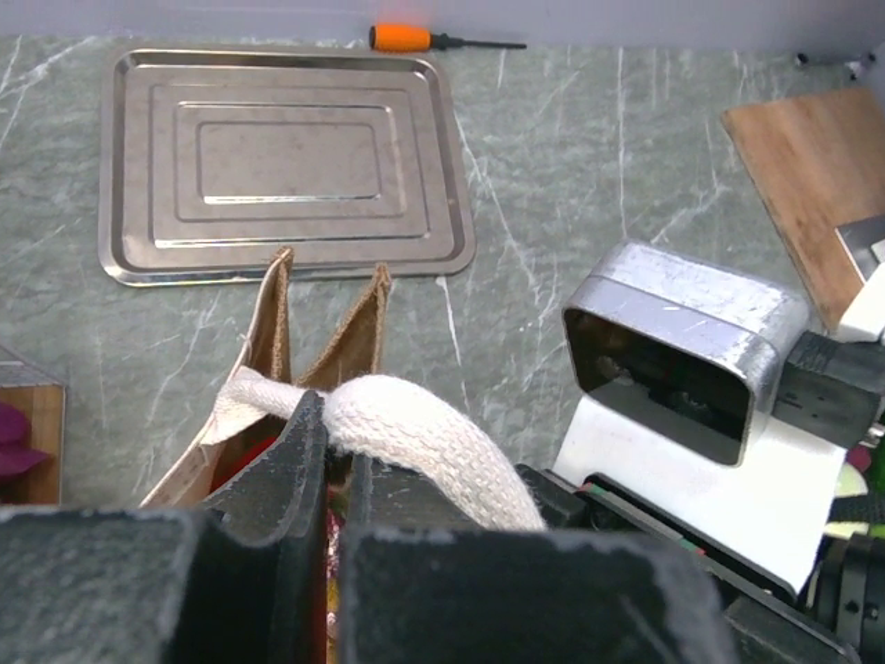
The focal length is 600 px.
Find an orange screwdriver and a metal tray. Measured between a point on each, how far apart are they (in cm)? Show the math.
Orange screwdriver: pixel (396, 38), depth: about 63.5 cm
Metal tray: pixel (277, 145), depth: about 59.3 cm
Offset in the image plane: about 17.6 cm
Depth offset = 63.5 - 59.3 = 4.2 cm
Distance = sqrt(offset in the image plane^2 + depth offset^2) = sqrt(17.6^2 + 4.2^2) = 18.1 cm
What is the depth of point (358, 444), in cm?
10.6
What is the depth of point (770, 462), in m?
0.132
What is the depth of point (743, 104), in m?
0.722
